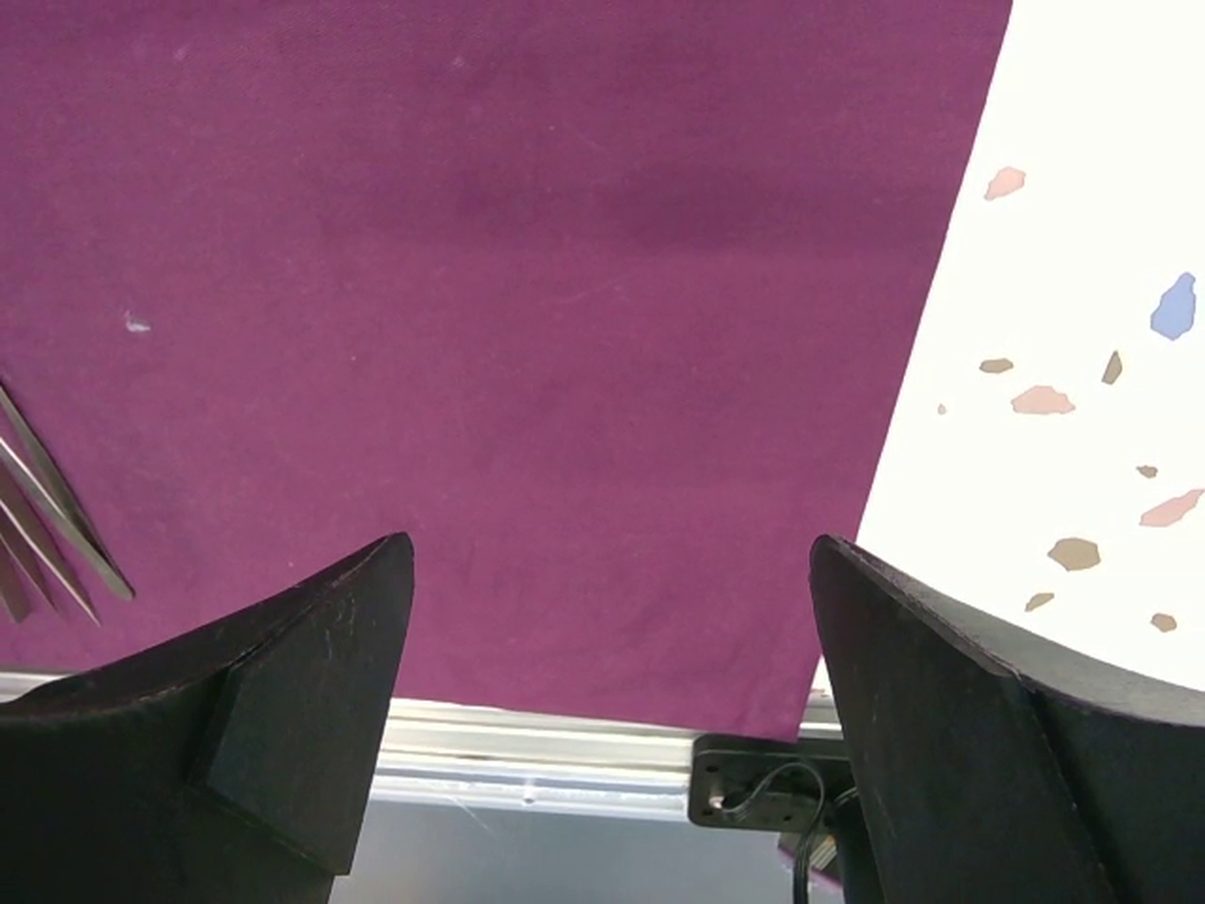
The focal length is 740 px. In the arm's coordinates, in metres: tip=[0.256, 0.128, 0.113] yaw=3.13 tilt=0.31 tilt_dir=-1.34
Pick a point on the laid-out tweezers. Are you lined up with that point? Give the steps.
Laid-out tweezers: pixel (34, 494)
Going straight down, the gripper lands at: (639, 343)
Gap right in the image: about -0.239 m
Gap up in the image: about -0.071 m
Image right, in the arm's axes = (cos(yaw), sin(yaw)) = (cos(3.13), sin(3.13)) = (-1.000, 0.012)
Image up, in the arm's axes = (-sin(yaw), cos(yaw)) = (-0.012, -1.000)
Move = gap right * image right + gap up * image up = -0.239 * (-1.000, 0.012) + (-0.071) * (-0.012, -1.000) = (0.240, 0.068) m
Target = tip + move = (0.256, 0.128) + (0.240, 0.068) = (0.496, 0.196) m
Distance to move = sqrt(0.240^2 + 0.068^2) = 0.249 m
Lined up (within 0.02 m)? 0.249 >= 0.02, so no
